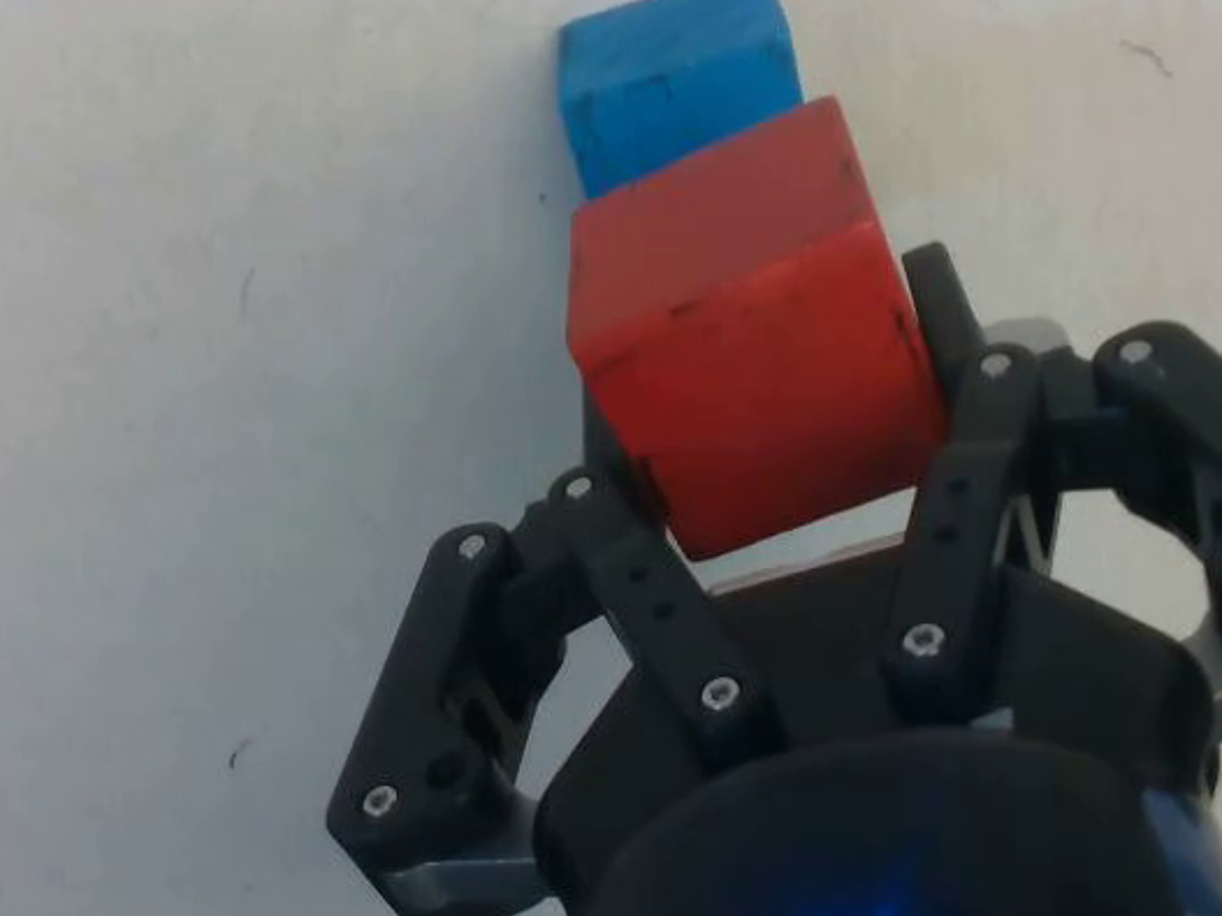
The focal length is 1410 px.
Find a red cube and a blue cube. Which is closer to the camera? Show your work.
Red cube: at (754, 360), depth ≈ 19.1 cm
Blue cube: at (671, 80), depth ≈ 28.5 cm
Comparison: 19.1 < 28.5
Answer: red cube
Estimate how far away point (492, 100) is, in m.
0.340
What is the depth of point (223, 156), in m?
0.348
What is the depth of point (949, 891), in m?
0.108
